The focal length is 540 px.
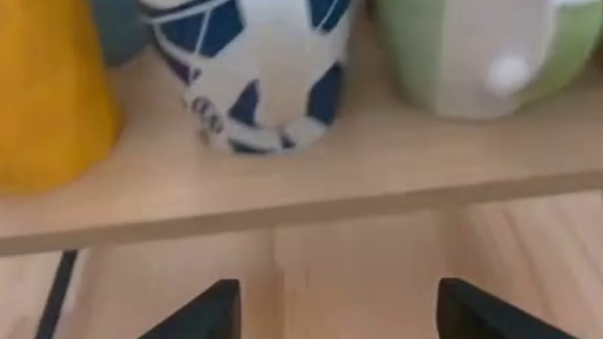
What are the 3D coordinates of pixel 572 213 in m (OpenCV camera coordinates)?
(0.186, 0.031, 0.371)

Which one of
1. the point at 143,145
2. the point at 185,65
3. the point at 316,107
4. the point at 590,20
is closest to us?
the point at 590,20

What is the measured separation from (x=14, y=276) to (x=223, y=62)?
28.7cm

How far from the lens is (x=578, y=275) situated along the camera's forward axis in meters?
0.333

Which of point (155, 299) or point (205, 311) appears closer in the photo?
point (205, 311)

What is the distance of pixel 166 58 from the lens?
0.628 feet

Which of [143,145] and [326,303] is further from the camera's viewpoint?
[326,303]

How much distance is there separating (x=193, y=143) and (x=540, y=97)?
0.151 meters

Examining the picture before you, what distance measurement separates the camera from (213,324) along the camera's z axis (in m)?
0.081

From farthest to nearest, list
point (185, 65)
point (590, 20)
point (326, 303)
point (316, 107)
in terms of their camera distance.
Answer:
1. point (326, 303)
2. point (316, 107)
3. point (185, 65)
4. point (590, 20)

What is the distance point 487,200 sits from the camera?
209 millimetres

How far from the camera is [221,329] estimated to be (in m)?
0.083

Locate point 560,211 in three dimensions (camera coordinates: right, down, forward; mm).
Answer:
(179, 30, 373)

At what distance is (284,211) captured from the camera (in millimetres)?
209

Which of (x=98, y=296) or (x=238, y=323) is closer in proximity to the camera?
(x=238, y=323)

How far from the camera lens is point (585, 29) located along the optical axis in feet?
0.482

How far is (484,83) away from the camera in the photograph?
0.200 meters

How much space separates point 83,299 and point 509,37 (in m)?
0.309

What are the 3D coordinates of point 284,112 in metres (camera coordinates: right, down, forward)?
(-0.006, -0.019, 0.179)

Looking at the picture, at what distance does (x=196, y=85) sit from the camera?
193 millimetres

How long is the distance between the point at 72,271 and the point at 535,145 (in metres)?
0.312

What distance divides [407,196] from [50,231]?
14.0 cm

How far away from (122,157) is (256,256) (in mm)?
157
